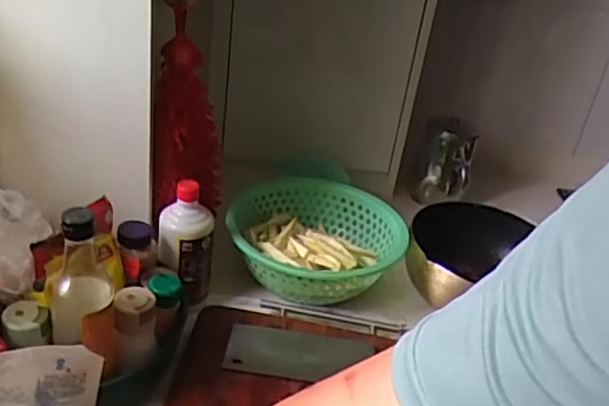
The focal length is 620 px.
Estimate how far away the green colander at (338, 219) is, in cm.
96.9
